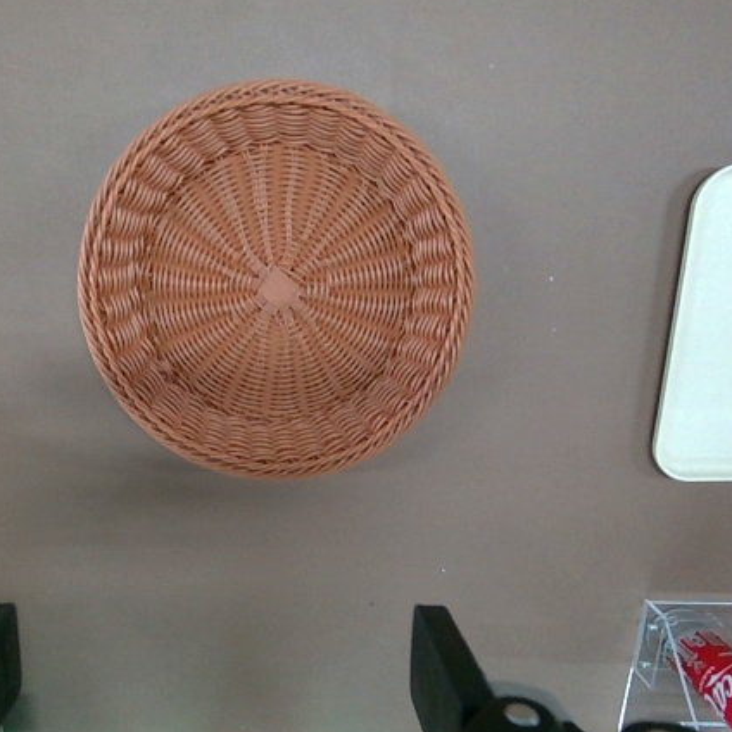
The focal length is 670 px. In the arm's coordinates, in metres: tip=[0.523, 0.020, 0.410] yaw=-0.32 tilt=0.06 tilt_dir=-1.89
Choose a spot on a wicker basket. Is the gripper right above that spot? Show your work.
Wicker basket: pixel (278, 280)
Where the gripper would land: (252, 357)
Error right in the image ≈ 0.022 m
Error up in the image ≈ 0.062 m
Image right, in the arm's axes = (cos(yaw), sin(yaw)) = (cos(-0.32), sin(-0.32)) = (0.949, -0.315)
Image up, in the arm's axes = (-sin(yaw), cos(yaw)) = (0.315, 0.949)
Move = error right × image right + error up × image up = 0.022 × (0.949, -0.315) + 0.062 × (0.315, 0.949) = (0.040, 0.052) m
Goal = tip + move = (0.523, 0.020) + (0.040, 0.052) = (0.563, 0.072) m
Length of the move = √(0.040² + 0.052²) = 0.066 m
Lined up (within 0.02 m)? 0.066 ≥ 0.02, so no
